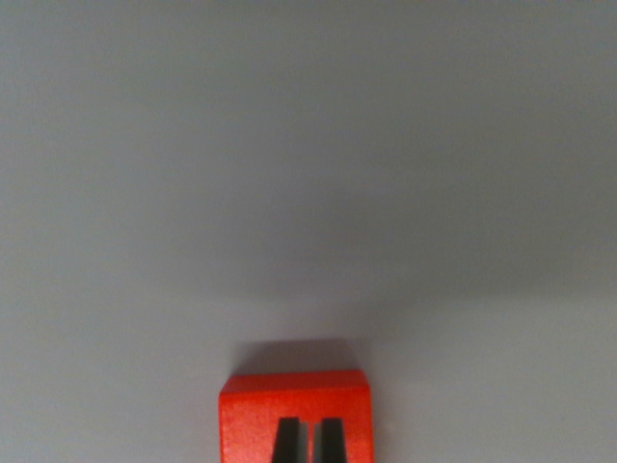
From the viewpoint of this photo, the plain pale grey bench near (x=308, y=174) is 18.6 centimeters away.
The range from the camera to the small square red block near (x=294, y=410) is 16.8 centimeters.
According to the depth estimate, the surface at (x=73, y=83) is 18.4 centimeters from the camera.
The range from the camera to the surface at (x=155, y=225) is 18.5 centimeters.
